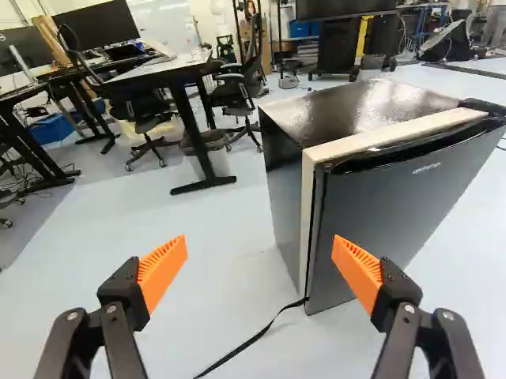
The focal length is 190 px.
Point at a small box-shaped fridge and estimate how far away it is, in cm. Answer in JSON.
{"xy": [371, 161], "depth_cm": 34.5}
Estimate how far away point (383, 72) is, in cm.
369.9
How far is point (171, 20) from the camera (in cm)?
327.4
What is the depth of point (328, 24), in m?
3.303
